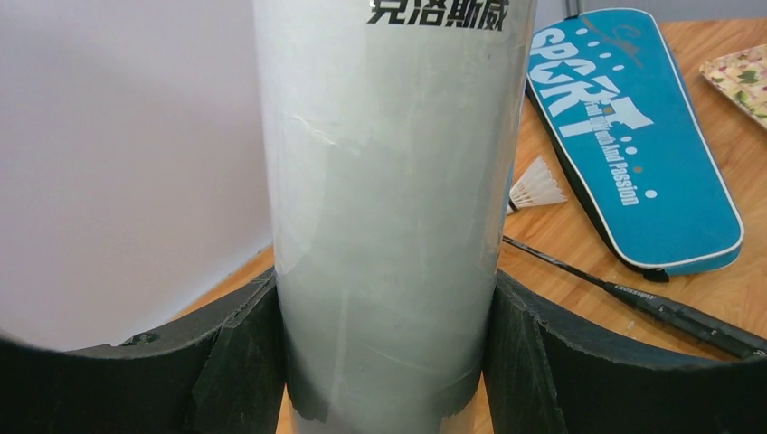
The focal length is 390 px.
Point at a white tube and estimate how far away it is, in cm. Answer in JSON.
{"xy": [392, 94], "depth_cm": 8.0}
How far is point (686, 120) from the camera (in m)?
0.469
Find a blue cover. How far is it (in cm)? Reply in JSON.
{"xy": [608, 90], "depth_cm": 57.9}
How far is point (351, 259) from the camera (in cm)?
8.9
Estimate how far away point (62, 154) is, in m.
0.503
